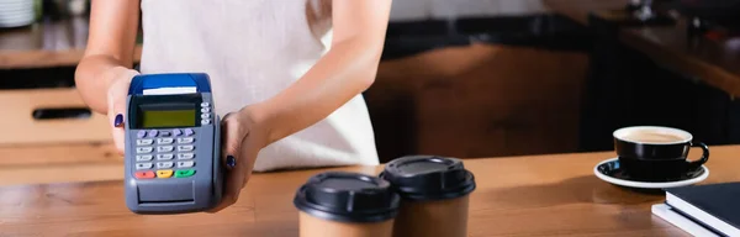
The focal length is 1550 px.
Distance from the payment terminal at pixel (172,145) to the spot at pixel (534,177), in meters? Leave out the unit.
0.54
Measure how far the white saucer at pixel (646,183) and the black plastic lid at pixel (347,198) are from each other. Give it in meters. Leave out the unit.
0.52
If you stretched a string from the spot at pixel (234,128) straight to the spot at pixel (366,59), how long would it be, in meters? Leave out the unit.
0.27
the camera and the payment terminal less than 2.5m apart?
Yes
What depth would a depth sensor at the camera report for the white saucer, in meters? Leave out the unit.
1.90
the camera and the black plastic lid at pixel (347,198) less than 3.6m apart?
Yes
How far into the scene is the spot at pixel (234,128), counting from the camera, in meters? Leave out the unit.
1.73
